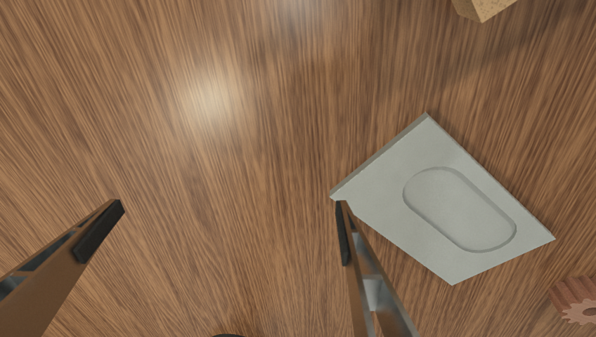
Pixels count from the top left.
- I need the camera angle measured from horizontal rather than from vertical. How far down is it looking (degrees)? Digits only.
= 55
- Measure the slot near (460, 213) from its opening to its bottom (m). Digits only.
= 0.003
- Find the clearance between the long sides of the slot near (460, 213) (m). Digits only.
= 0.047
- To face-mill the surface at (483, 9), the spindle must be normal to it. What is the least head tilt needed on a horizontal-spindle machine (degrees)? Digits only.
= 90
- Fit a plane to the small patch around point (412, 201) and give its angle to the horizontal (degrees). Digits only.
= 0
